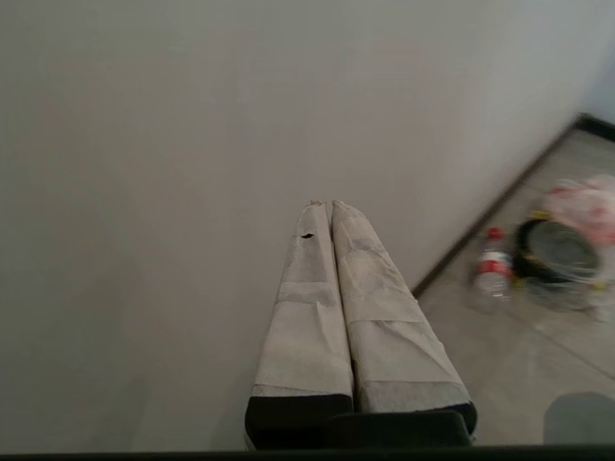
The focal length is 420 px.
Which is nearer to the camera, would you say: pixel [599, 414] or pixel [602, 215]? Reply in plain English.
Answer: Of pixel [599, 414] and pixel [602, 215], the camera is closer to pixel [599, 414].
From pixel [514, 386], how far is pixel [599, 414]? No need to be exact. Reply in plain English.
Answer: The distance from pixel [514, 386] to pixel [599, 414] is 14 cm.
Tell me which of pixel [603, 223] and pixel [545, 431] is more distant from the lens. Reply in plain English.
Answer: Ranking pixel [603, 223] and pixel [545, 431] by depth, the farther comes out as pixel [603, 223].
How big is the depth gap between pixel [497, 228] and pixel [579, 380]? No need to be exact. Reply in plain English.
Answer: The additional distance from the camera to pixel [497, 228], beyond pixel [579, 380], is 25 cm.
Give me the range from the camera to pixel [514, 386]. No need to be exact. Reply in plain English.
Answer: The distance between the camera and pixel [514, 386] comes out to 77 cm.
